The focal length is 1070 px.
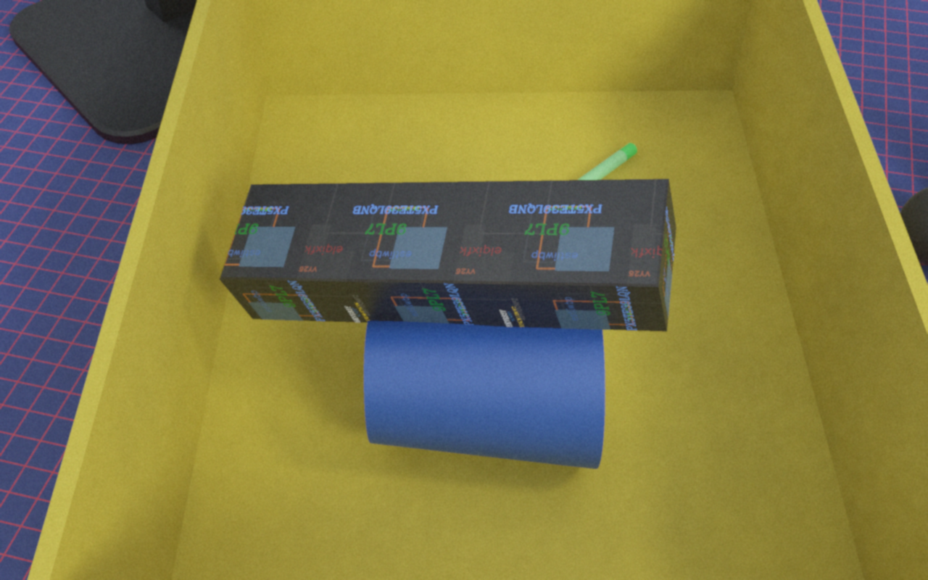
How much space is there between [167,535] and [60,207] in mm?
241

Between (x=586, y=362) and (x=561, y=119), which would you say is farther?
(x=561, y=119)

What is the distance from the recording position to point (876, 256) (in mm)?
423

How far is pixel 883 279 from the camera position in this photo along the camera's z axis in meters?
0.41

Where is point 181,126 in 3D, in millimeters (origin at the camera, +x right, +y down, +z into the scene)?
(-123, -72, 466)

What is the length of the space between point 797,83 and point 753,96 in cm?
8.2

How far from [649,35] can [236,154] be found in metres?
0.25

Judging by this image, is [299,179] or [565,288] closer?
[565,288]

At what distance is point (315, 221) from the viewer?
17.55 inches

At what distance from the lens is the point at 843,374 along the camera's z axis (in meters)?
0.46

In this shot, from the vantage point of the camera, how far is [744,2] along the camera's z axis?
0.61 m

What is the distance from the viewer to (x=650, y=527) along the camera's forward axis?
457 mm

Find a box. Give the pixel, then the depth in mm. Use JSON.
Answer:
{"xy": [458, 253], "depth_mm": 419}

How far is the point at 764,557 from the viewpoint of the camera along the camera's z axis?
1.465 feet

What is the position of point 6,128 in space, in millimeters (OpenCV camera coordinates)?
(-277, -98, 645)

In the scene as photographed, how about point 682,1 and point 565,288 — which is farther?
point 682,1

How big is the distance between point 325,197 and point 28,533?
0.641 feet

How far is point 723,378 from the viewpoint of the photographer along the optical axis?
0.51m
